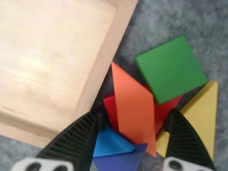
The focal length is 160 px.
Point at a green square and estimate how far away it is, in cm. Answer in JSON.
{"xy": [171, 69], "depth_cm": 10.6}
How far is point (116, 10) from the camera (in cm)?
10.8
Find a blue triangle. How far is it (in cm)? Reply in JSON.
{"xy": [107, 142], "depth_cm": 11.1}
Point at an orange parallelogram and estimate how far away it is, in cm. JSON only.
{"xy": [133, 110], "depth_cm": 11.0}
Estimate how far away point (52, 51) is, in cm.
11.0
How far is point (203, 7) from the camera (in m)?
0.111
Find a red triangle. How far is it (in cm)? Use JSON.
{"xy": [110, 107], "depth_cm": 11.5}
